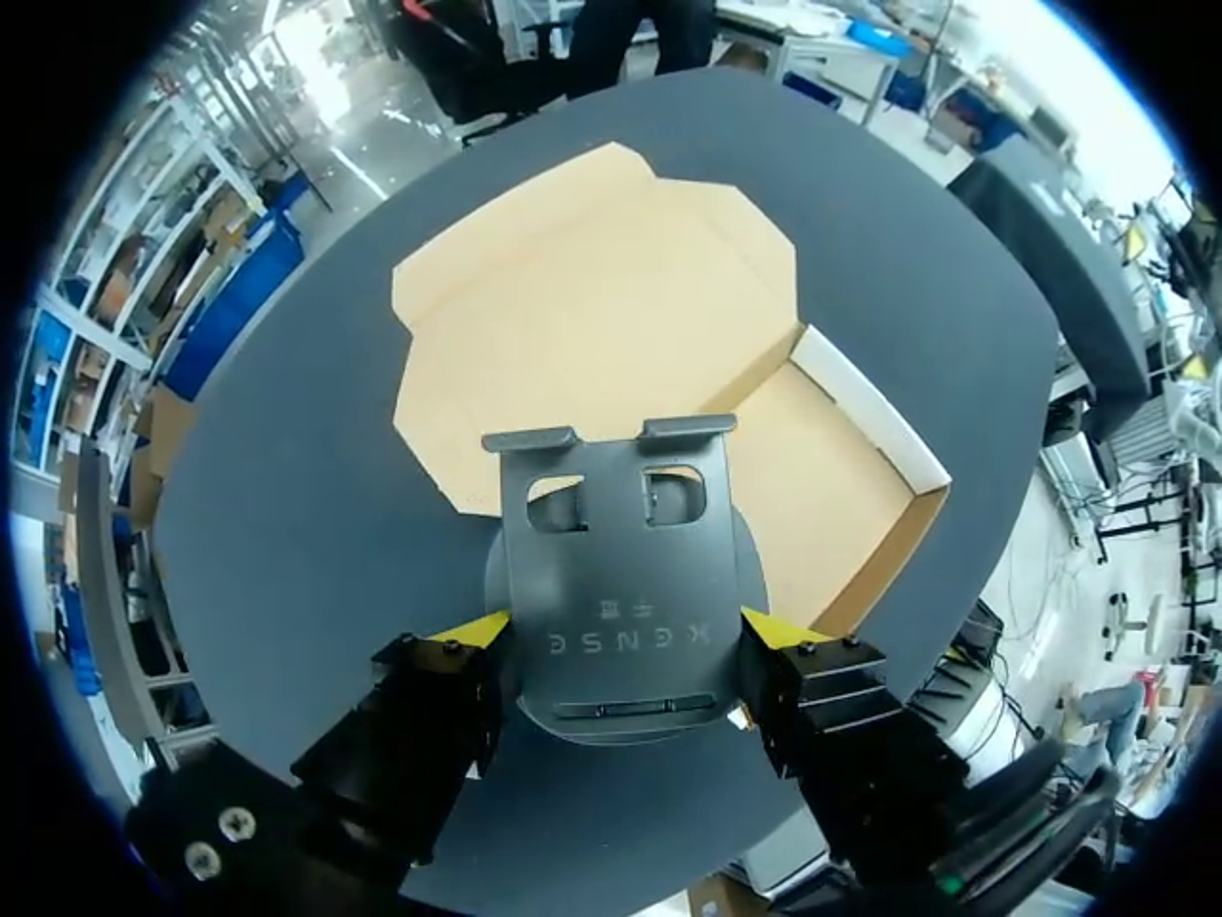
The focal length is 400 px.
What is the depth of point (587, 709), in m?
0.096
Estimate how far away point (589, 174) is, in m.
0.207
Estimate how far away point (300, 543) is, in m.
0.246
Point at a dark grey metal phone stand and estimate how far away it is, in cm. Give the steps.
Position in the image: (621, 575)
Edges: (511, 593), (737, 572)
Size in the image = sqrt((737 - 511)^2 + (593 - 572)^2) = 227 px
Real size ≈ 6.0 cm
Depth = focal length * real size / size in the image = 400 * 6.0 / 227 = 10.6 cm
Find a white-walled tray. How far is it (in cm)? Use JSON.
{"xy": [869, 402], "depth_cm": 22.7}
